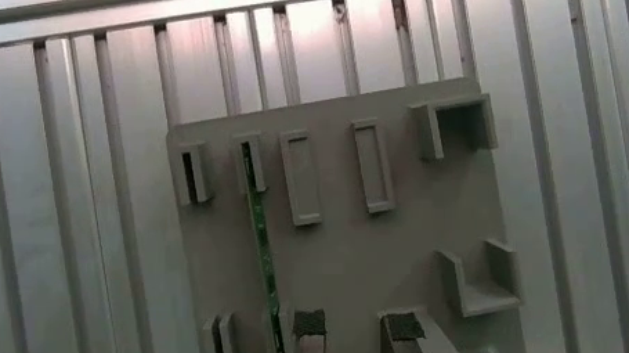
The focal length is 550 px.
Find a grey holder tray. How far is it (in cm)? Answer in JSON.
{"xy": [412, 251], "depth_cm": 35.5}
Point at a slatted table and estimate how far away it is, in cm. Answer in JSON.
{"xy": [46, 244], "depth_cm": 35.3}
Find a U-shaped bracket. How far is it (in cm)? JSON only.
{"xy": [477, 274], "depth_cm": 35.5}
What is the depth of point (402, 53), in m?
0.372
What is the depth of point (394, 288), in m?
0.354
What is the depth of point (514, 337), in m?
0.356
